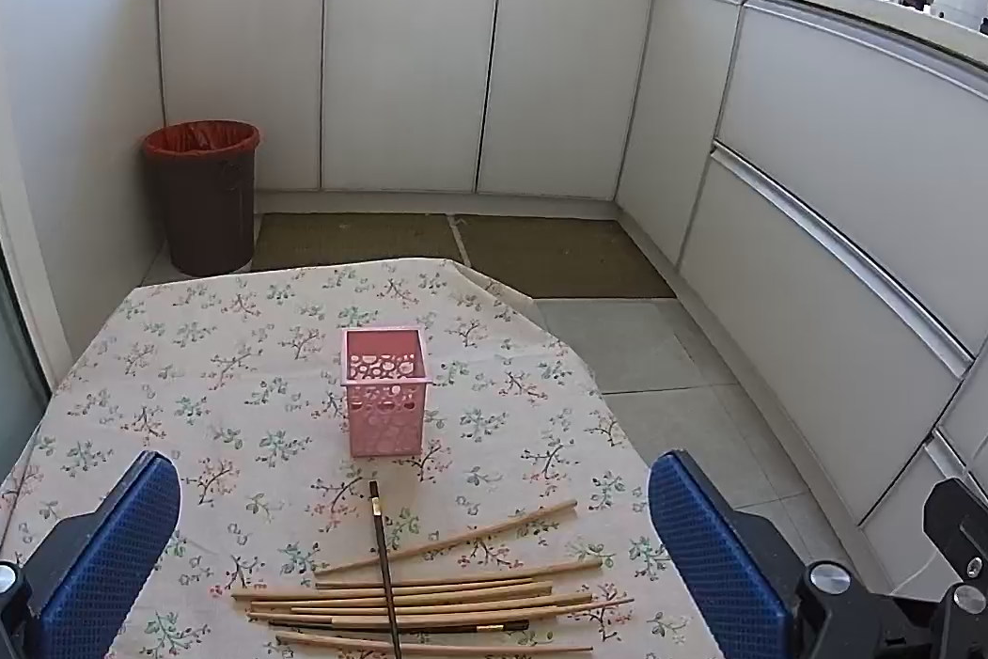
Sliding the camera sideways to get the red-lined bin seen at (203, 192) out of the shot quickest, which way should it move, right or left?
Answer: right
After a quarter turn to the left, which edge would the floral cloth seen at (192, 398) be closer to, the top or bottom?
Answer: bottom
